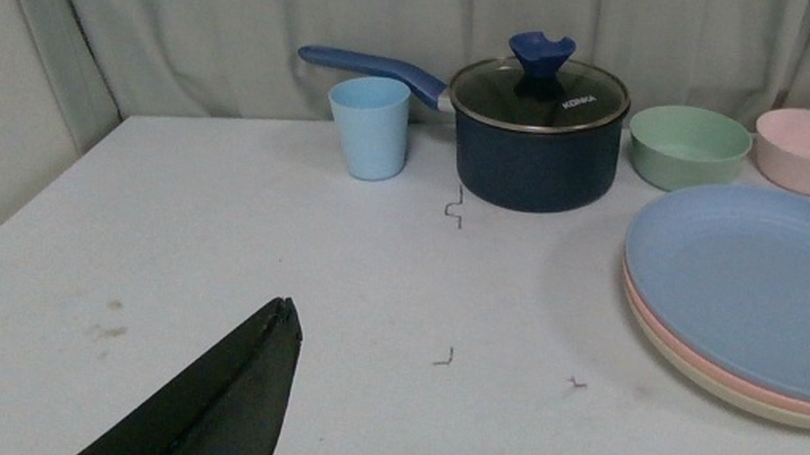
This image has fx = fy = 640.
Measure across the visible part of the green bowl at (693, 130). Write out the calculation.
Actual size ~ 11.2 cm
Edge pixels: (631, 148), (750, 148)
Size in pixels = 750 - 631 = 119 px
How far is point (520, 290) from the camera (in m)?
0.485
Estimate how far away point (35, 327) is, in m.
0.448
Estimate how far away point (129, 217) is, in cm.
56.5
